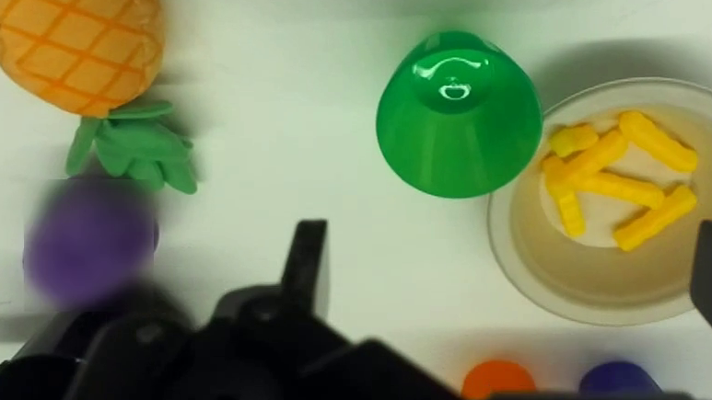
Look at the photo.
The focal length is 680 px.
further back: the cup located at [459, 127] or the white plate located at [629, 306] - The white plate.
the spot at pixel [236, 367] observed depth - 11.4 cm.
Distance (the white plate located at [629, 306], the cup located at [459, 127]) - 17.9 cm.
